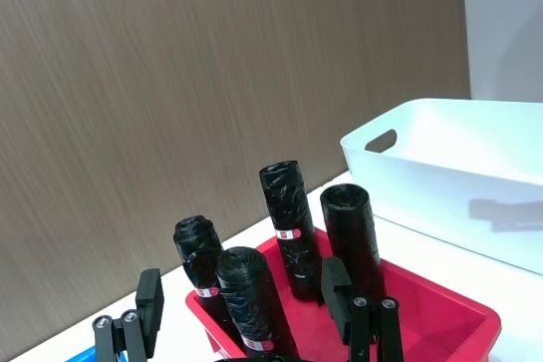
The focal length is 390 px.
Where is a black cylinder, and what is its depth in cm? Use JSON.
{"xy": [249, 291], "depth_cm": 29.4}
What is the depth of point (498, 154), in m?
0.57
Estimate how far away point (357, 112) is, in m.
0.72
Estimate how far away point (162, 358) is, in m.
0.46
